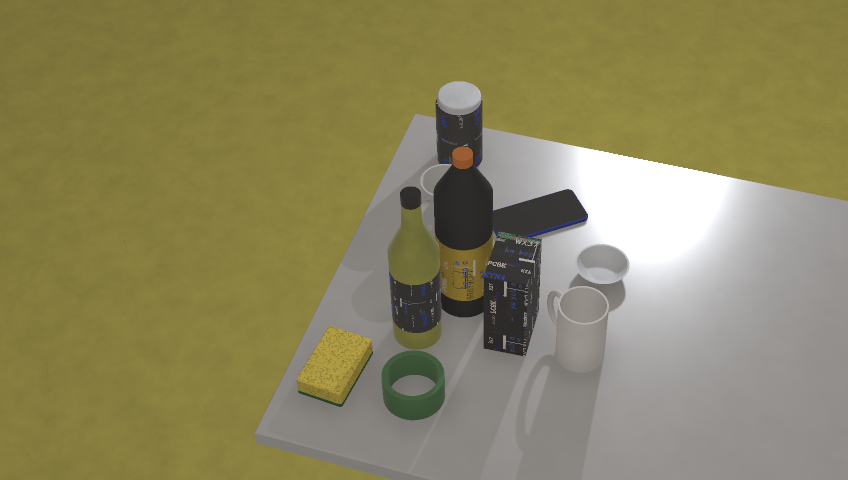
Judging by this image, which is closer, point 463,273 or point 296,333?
point 463,273

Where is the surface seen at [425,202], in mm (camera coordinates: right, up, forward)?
(2, 60, 2297)

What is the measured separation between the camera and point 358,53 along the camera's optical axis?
13.140 ft

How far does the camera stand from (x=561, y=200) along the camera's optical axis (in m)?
2.40

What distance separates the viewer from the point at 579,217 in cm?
237.5

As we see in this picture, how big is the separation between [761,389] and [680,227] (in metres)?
0.34

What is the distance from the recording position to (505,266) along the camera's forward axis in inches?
82.40

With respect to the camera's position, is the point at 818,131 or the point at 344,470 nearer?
the point at 344,470

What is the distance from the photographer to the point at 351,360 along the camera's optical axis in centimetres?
215.0

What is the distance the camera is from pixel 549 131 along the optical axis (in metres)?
3.76

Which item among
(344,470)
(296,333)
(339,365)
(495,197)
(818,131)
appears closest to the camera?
(339,365)

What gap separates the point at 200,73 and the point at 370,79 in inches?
18.68

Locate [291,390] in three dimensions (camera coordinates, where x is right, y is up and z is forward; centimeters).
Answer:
(-20.0, -22.7, 215.7)

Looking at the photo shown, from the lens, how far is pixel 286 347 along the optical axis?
10.788 feet

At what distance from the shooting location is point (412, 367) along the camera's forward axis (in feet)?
7.08

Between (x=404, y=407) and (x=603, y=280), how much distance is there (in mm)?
410

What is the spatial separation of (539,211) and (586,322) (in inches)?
10.71

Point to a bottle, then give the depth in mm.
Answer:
(414, 277), 2082 mm
